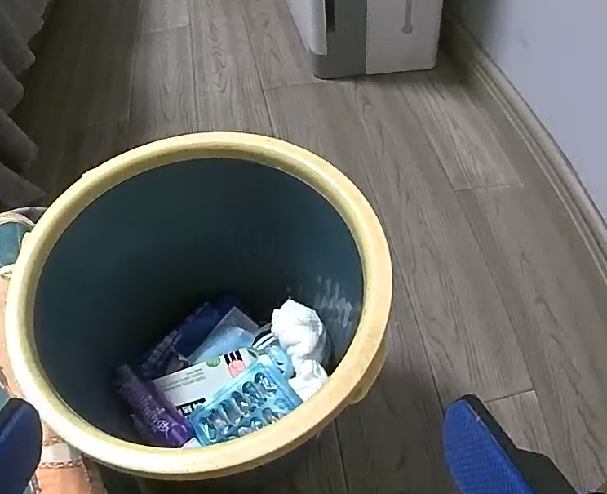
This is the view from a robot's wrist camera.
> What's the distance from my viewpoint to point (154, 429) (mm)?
394 mm
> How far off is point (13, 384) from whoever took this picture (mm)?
294 mm
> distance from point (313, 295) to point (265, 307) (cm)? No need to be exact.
7 cm
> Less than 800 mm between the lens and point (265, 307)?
Yes
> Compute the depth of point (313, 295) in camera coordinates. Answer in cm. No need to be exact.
46 cm
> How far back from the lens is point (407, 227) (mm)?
665 mm
